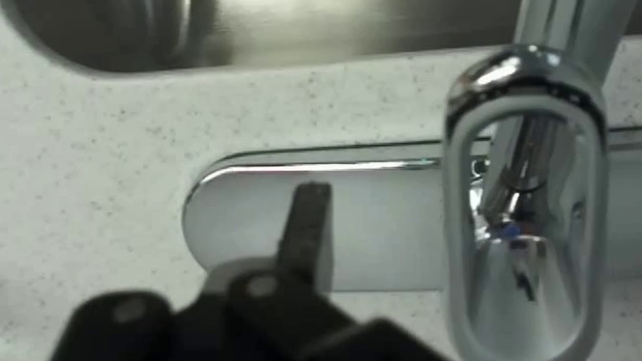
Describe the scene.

A chrome faucet with a loop-shaped lever stands on a long, rounded metal base plate on a pale speckled counter. Part of a metal sink basin shows along the top. Dark, blurry gripper parts reach in from the bottom.

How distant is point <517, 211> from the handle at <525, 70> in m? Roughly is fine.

0.07 m.

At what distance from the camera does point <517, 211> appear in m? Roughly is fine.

0.21 m.

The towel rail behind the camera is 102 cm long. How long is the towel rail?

102 cm

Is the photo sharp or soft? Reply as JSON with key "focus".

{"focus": "soft"}

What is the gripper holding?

The gripper doesn't appear to be holding anything.

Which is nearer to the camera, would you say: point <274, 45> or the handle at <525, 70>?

The handle at <525, 70>.

